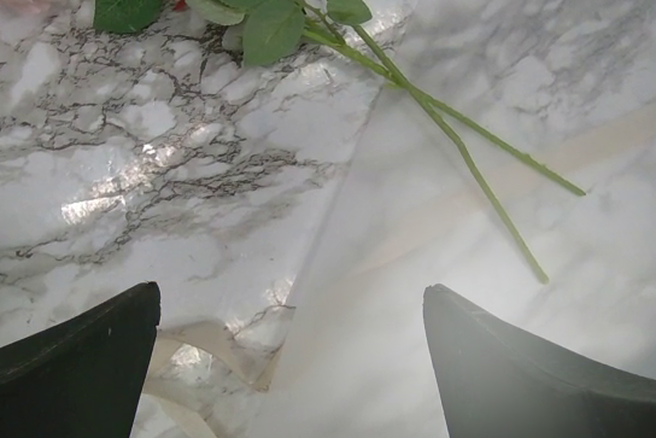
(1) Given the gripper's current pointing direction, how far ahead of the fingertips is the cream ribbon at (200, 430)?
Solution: 2.6 cm
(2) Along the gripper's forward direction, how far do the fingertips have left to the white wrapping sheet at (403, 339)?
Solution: 8.8 cm
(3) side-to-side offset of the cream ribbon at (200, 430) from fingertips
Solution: 7.1 cm left
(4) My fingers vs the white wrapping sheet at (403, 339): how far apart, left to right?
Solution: 7.8 cm right
